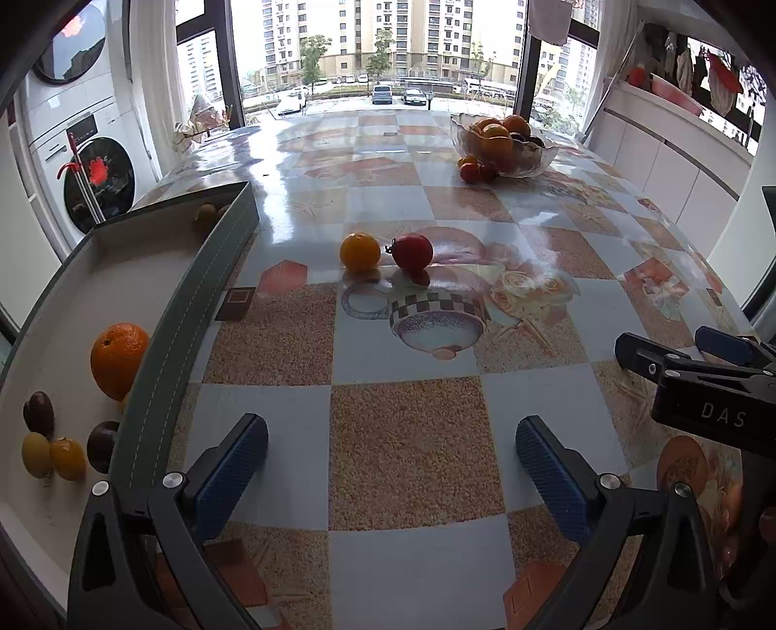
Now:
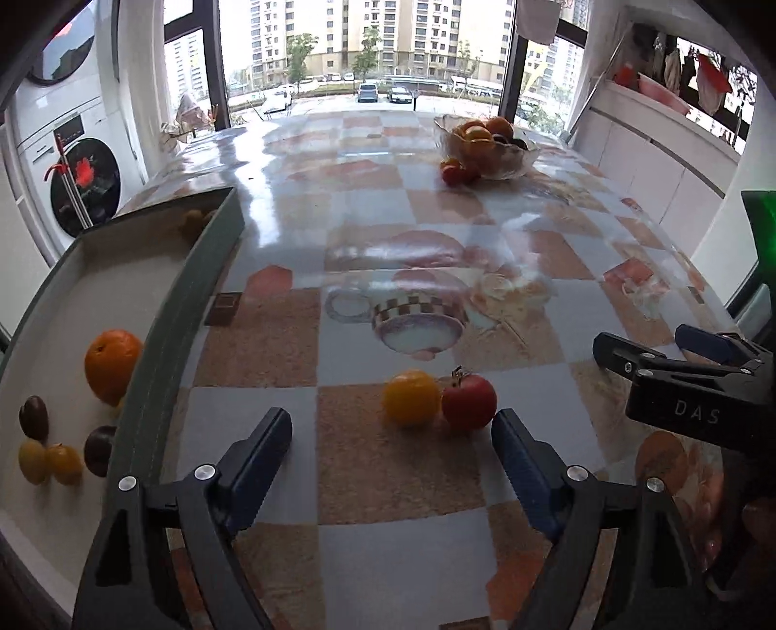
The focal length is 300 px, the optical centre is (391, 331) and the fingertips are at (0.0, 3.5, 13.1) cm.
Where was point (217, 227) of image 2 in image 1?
[229, 221]
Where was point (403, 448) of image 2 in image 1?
[421, 450]
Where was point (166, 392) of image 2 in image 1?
[173, 388]
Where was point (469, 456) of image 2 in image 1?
[490, 461]
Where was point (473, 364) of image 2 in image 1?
[495, 363]
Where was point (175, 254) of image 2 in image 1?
[187, 249]
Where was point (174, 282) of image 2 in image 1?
[184, 277]
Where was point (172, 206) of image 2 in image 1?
[184, 201]
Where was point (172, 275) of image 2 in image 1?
[183, 269]
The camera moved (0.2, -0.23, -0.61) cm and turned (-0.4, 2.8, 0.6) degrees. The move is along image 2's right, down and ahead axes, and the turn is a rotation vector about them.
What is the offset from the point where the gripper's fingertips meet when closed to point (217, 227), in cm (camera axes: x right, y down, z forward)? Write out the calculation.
Match in image 1: (229, 221)
Lens distortion: too large to triangulate
Depth by eye ~ 16.3 cm
Right of the camera ~ -11.3 cm
Down from the camera ~ -6.8 cm
From the fingertips = (right, down, depth) - fingertips = (-11.3, -6.8, 16.3) - (0.0, 3.5, 13.1) = (-11.3, -10.3, 3.2) cm
Between the fingers? no
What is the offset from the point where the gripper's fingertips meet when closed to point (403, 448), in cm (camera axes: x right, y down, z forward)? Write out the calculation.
Match in image 1: (421, 450)
Lens distortion: small
Corrected for the turn = (421, 450) rotated by (0.4, -2.8, -0.6) degrees = (407, 447)
Disparity in x = 407 - 403 = 4 px, too small to triangulate
Depth by eye ~ 11.7 cm
Right of the camera ~ 0.5 cm
Down from the camera ~ 4.8 cm
From the fingertips = (right, down, depth) - fingertips = (0.5, 4.8, 11.7) - (0.0, 3.5, 13.1) = (0.5, 1.3, -1.4) cm
Between the fingers? yes
